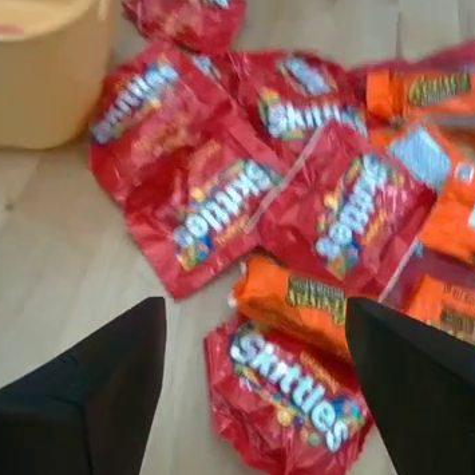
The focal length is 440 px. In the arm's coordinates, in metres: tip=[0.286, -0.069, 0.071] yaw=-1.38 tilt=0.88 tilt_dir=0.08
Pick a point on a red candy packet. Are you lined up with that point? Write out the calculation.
Red candy packet: at (292, 419)
Spot straight below the gripper: (223, 383)
Offset right in the image ≈ 0.025 m
Offset up in the image ≈ -0.014 m
Image right, in the arm's axes = (cos(yaw), sin(yaw)) = (cos(-1.38), sin(-1.38)) = (0.190, -0.982)
Image up, in the arm's axes = (-sin(yaw), cos(yaw)) = (0.982, 0.190)
Move = offset right * image right + offset up * image up = 0.025 * (0.190, -0.982) + (-0.014) * (0.982, 0.190) = (-0.009, -0.027) m
Target = tip + move = (0.286, -0.069) + (-0.009, -0.027) = (0.277, -0.096) m
Length of the move = sqrt((-0.009)^2 + (-0.027)^2) = 0.028 m
Lined up (within 0.02 m)? 0.028 >= 0.02, so no
